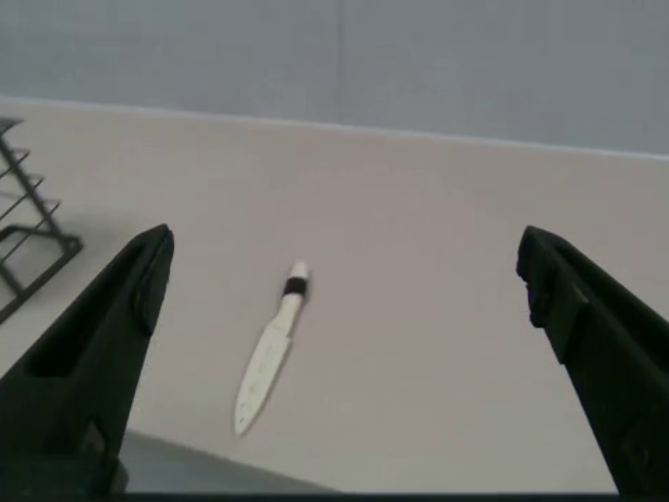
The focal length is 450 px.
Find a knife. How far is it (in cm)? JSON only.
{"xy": [269, 356], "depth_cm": 41.2}
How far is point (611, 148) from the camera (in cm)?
69.3
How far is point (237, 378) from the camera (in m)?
0.41
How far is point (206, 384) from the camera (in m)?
0.41
